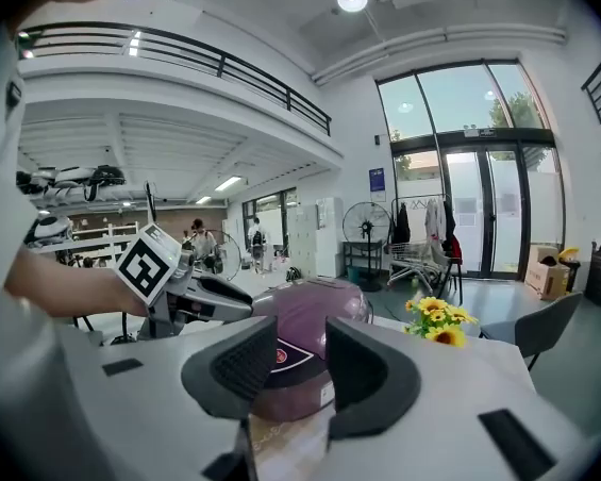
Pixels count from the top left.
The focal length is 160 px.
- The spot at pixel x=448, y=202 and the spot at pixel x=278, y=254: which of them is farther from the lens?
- The spot at pixel x=278, y=254 is further away.
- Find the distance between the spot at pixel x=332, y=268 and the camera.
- Depth: 3.24 metres.
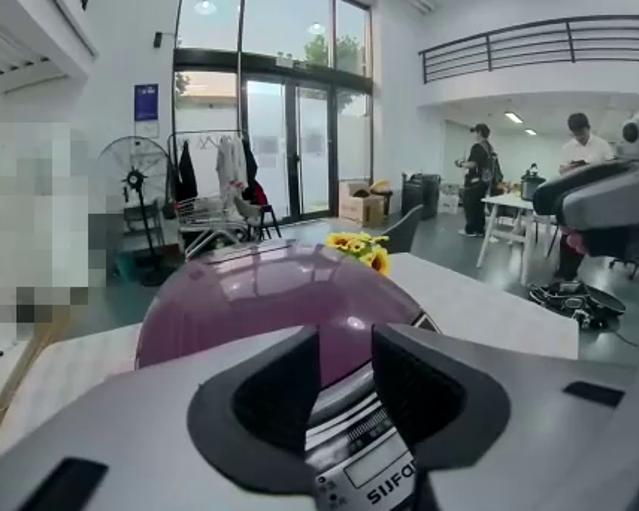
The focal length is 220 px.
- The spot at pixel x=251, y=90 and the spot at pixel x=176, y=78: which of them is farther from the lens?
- The spot at pixel x=251, y=90 is further away.
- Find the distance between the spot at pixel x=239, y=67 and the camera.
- Depth: 2.50 metres.
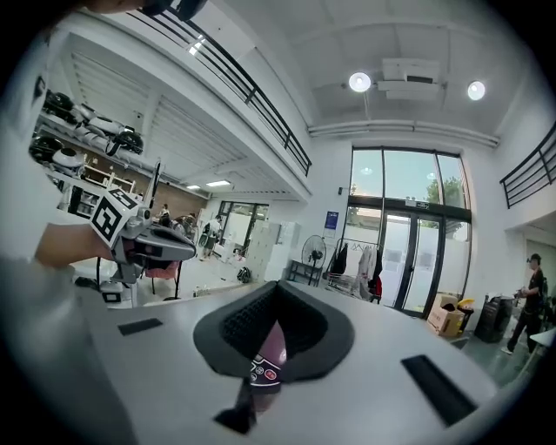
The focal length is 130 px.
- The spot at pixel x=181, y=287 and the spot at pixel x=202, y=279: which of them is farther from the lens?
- The spot at pixel x=202, y=279 is further away.
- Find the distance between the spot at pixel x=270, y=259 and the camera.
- Depth: 3.42 metres.
